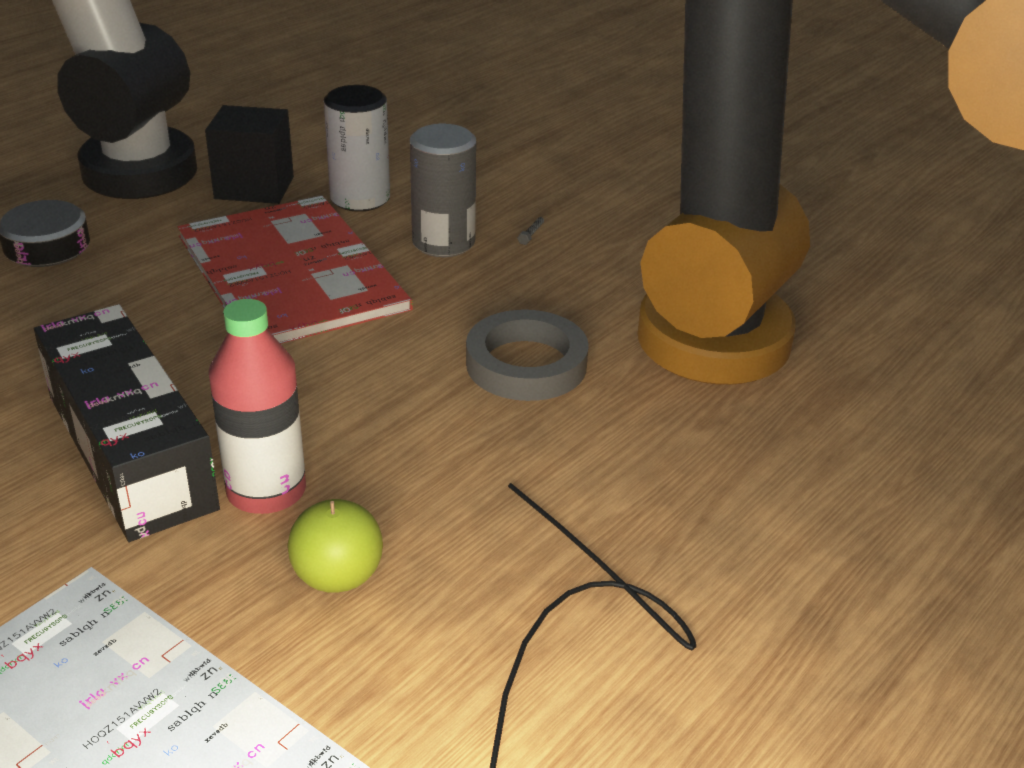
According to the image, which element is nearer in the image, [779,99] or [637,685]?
[637,685]

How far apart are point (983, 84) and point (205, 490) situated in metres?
0.622

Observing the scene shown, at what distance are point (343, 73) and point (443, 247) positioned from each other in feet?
1.678

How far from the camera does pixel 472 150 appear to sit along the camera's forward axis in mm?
1215

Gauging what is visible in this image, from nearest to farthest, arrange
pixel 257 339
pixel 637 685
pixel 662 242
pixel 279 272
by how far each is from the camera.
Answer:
pixel 637 685, pixel 257 339, pixel 662 242, pixel 279 272

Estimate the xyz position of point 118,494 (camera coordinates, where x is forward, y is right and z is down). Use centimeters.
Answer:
(88.9, -28.4, 8.0)

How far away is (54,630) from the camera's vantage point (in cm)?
84.6

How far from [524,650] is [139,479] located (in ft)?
1.001

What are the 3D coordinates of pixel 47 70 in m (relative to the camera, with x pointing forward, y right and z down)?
(1.638, -0.618, -0.417)

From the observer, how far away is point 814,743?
787 mm

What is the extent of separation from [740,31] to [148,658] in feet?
2.078

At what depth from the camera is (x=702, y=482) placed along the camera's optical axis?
99.2 cm

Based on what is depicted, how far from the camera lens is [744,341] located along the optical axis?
3.596 feet

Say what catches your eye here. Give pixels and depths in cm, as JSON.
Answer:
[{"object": "bottle", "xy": [257, 413], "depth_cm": 89.2}, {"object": "can", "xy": [357, 147], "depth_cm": 129.5}]

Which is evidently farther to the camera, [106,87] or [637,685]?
[106,87]

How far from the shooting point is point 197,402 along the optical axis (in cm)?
106.0

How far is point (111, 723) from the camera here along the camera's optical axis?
2.575 feet

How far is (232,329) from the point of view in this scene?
86.9 cm
